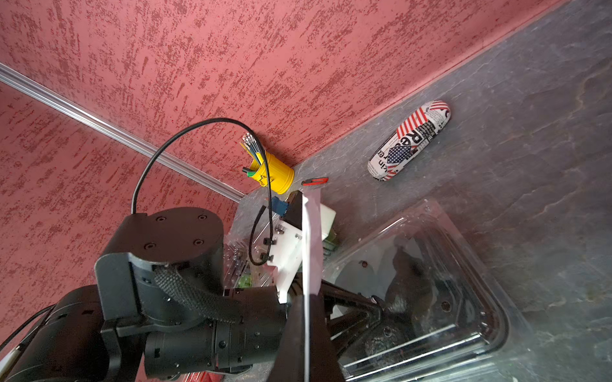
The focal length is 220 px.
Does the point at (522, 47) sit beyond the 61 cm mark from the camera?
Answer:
No.
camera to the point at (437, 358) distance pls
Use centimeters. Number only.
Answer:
19.9
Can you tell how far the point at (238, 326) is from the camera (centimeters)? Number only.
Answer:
17.5
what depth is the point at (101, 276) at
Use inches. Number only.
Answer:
5.1
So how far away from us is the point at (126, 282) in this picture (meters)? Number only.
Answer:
0.135
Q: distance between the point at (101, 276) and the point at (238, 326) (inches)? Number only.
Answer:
3.9
